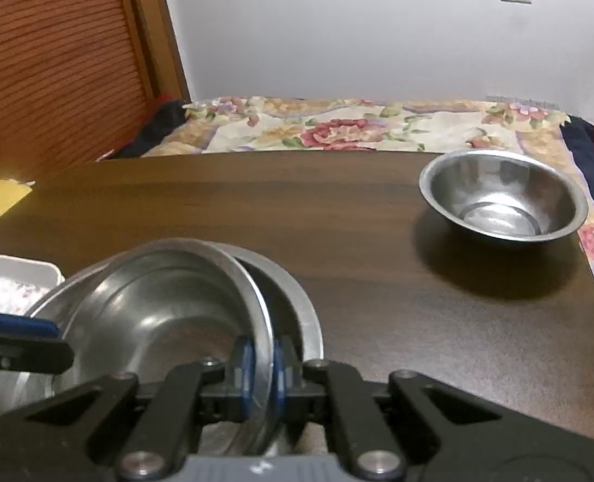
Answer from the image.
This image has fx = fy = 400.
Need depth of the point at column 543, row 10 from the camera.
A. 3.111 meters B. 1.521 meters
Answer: B
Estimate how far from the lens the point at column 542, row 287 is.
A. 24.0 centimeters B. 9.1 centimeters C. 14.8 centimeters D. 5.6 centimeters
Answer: A
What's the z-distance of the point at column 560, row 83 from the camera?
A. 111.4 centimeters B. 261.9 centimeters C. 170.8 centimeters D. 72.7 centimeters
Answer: C
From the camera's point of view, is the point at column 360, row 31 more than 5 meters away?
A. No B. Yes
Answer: A
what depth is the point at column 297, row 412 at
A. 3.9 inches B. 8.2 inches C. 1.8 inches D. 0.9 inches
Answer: A
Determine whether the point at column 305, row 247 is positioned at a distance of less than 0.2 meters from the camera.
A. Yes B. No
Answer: B
